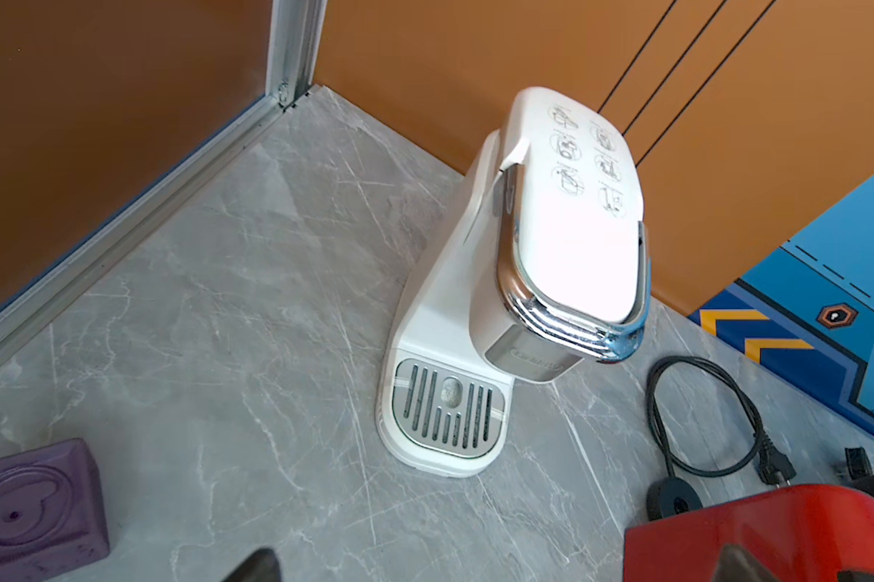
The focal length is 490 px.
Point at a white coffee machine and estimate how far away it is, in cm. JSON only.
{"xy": [528, 288], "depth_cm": 24.1}
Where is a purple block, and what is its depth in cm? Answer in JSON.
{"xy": [26, 514], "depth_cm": 24.6}
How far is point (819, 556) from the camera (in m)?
0.307
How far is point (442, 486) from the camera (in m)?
0.404
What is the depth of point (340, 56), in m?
0.585
